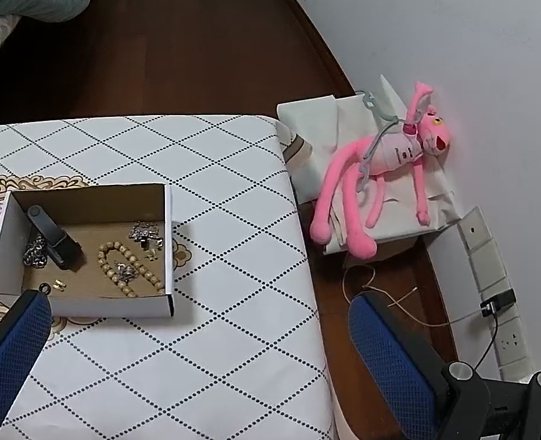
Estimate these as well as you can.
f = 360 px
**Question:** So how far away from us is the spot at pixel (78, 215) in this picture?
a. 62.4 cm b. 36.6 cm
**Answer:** b. 36.6 cm

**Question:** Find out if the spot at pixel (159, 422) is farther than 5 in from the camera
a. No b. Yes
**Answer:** b. Yes

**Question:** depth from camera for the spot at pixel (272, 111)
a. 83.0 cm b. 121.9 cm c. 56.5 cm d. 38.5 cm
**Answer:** b. 121.9 cm

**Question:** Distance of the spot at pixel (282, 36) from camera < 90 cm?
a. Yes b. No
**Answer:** b. No

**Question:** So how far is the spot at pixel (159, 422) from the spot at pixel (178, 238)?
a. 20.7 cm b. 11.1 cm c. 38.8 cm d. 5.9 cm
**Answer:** a. 20.7 cm

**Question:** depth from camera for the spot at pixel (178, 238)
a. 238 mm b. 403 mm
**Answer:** b. 403 mm

